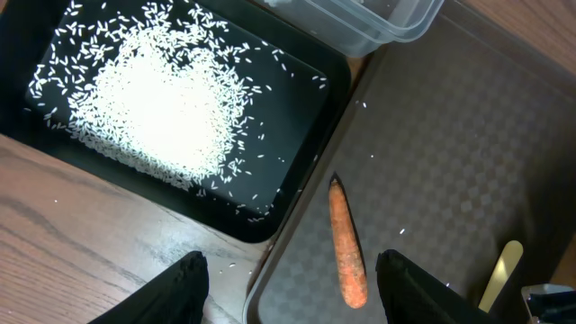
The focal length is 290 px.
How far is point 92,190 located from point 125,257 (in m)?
0.074

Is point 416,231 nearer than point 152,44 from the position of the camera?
No

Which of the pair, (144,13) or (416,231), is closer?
(144,13)

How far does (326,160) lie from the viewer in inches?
11.89

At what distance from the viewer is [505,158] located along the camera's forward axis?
328 millimetres

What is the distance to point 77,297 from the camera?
287mm

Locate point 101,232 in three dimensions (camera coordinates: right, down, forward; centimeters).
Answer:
(-18.6, 6.9, 28.5)

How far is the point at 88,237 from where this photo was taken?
0.931ft

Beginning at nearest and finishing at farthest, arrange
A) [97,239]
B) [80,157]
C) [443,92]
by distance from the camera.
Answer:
1. [80,157]
2. [97,239]
3. [443,92]

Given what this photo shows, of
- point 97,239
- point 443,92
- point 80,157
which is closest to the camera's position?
point 80,157

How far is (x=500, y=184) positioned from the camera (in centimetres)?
32.9

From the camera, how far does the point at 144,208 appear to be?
289mm

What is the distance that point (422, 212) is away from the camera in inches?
12.60

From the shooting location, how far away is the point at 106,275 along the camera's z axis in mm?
289

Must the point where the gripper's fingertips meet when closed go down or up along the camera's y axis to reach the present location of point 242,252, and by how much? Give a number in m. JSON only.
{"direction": "down", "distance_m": 0.059}

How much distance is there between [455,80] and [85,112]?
14.83 inches

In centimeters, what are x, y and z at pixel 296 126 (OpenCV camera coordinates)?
(0.6, -3.7, 29.6)

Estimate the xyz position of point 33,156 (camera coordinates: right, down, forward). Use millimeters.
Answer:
(-241, -6, 272)

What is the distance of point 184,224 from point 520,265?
0.383m

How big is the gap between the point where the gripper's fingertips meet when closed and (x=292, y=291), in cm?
23.6

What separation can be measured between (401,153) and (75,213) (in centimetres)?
33.5

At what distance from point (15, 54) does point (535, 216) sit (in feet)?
1.804

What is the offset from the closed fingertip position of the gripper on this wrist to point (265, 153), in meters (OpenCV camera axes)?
(-0.023, -0.043, 0.199)

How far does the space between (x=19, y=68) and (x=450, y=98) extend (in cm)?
41.6

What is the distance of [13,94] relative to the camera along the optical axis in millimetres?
257

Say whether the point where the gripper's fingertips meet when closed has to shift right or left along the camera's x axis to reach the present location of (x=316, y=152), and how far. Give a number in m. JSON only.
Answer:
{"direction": "right", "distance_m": 0.027}
